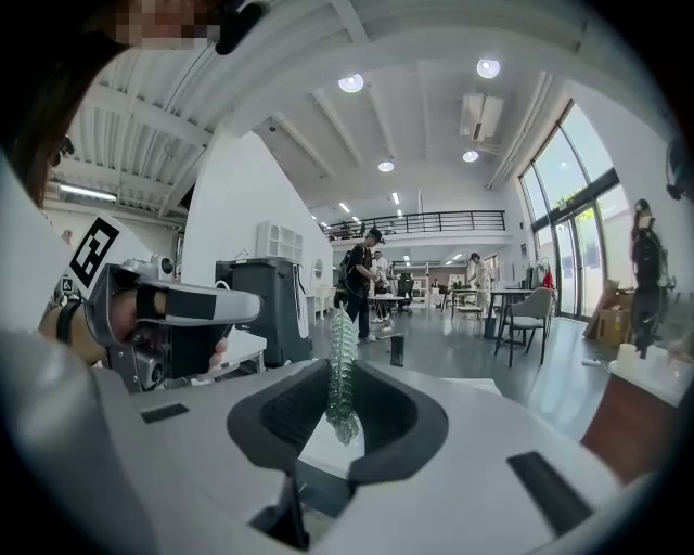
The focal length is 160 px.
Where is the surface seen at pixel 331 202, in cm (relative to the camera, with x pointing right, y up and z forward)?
(-54.2, 349.2, 690.4)

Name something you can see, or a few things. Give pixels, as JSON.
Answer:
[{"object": "scrubber", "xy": [342, 374]}]

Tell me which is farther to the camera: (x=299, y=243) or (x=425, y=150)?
(x=425, y=150)

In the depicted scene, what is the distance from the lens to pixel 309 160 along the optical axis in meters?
5.432

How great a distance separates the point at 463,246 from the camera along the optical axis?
5.068 metres

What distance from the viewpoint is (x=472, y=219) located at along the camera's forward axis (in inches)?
186.53

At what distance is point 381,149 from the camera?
16.490 feet

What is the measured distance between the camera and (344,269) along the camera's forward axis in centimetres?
224.1

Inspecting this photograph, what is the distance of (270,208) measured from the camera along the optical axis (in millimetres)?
2742

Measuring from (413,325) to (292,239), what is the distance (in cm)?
296.5

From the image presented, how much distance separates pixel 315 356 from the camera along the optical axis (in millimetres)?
1830

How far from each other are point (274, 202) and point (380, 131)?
4.543 metres

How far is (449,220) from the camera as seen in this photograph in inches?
205.57

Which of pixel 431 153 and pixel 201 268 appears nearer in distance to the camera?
pixel 201 268

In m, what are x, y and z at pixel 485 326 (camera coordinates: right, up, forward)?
(2.183, -0.727, 1.985)

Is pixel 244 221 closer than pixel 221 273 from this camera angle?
No

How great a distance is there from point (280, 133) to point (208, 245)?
551.4 centimetres

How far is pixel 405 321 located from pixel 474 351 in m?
1.880
